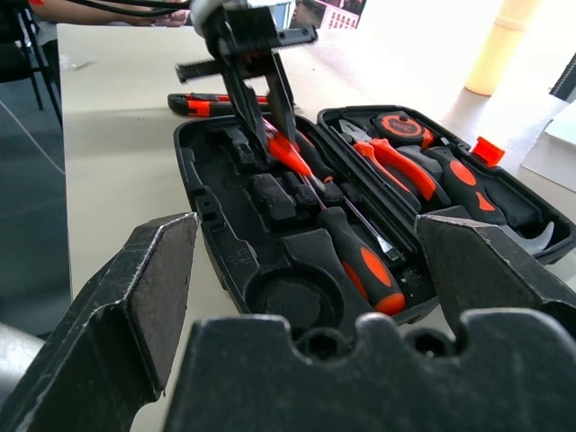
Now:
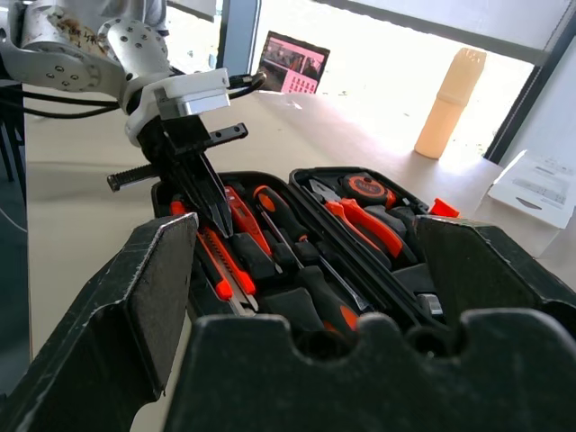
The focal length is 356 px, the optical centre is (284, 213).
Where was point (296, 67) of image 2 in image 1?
[336, 2]
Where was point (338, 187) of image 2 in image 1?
[370, 127]
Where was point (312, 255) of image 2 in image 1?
[336, 196]
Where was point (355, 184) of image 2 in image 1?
[388, 123]
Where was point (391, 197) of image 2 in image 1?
[428, 137]
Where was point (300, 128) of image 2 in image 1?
[335, 67]
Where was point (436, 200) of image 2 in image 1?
[480, 139]
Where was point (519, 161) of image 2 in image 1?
out of view
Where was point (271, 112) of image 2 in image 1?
[305, 51]
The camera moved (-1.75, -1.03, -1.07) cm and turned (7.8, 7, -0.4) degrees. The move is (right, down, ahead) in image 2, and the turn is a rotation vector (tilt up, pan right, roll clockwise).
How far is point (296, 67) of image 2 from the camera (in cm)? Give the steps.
Match in image 1: (336, 2)
Lens distortion: small
With the camera's turn undone = (336, 2) rotated by (-7.8, -7, 0.4) degrees = (291, 65)
Parallax in x = 291 - 296 = -5 px, too small to triangulate
Depth by eye ≈ 121.1 cm
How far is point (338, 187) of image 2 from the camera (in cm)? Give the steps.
Match in image 1: (370, 127)
Lens distortion: small
With the camera's turn undone = (370, 127) rotated by (-7.8, -7, 0.4) degrees = (324, 179)
Parallax in x = 324 - 338 = -14 px
Pixels from centre = 324 - 284 = 40 px
Depth = (focal length · move right - pixels from centre · move ahead) / parallax = (356 · (-1.75) - 40 · (-1.07)) / (-14) = (-623 - (-42.8)) / (-14) = -580.2 / (-14) = 41.4 cm
